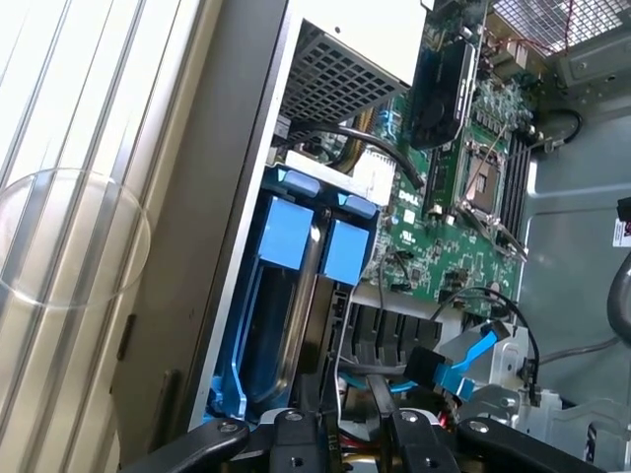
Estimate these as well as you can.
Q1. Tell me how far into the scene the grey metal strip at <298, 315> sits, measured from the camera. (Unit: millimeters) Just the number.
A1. 171

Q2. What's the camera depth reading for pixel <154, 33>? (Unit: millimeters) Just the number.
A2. 289

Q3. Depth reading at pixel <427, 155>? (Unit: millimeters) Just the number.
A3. 397

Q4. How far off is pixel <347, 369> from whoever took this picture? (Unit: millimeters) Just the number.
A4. 223

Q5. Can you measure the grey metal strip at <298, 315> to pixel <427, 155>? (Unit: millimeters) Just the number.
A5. 284

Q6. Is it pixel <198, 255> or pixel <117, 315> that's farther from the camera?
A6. pixel <117, 315>

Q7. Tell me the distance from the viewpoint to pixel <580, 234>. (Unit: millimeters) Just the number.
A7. 421

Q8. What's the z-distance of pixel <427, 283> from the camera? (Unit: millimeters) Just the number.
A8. 395

